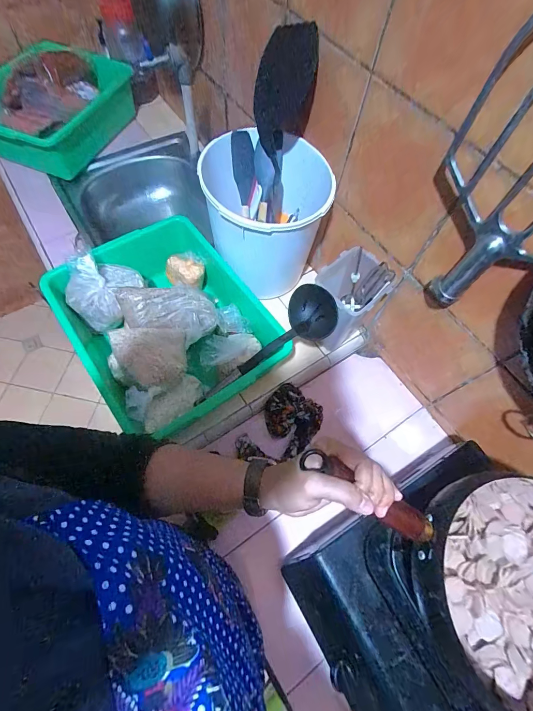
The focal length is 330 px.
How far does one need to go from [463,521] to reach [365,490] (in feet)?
0.656

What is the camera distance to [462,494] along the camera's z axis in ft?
1.336

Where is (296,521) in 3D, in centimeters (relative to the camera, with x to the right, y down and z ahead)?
(5.4, 29.6, 58.1)

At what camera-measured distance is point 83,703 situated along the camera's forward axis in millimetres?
161

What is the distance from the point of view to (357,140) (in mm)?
534

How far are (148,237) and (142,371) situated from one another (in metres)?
0.308

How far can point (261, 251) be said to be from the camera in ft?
2.246

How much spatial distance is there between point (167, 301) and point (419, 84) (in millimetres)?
480

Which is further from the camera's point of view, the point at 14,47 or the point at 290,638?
the point at 14,47

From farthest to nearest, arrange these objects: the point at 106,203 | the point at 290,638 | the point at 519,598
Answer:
the point at 106,203 > the point at 290,638 > the point at 519,598

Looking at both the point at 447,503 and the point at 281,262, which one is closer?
the point at 447,503

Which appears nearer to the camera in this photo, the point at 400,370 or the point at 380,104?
the point at 380,104

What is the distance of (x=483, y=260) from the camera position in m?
0.412

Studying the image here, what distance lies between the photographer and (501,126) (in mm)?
355

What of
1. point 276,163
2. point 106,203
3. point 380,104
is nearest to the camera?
point 380,104

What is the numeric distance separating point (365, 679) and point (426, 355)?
0.504m

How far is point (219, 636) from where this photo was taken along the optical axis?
0.255 meters

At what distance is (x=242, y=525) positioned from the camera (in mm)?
575

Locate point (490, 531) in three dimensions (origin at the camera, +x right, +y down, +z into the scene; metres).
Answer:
(0.276, 0.217, 0.403)

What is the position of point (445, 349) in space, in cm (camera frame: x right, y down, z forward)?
(31.7, -1.1, 57.6)

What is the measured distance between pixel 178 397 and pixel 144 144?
0.898m

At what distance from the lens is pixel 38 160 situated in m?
0.909

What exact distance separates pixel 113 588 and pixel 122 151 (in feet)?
3.892
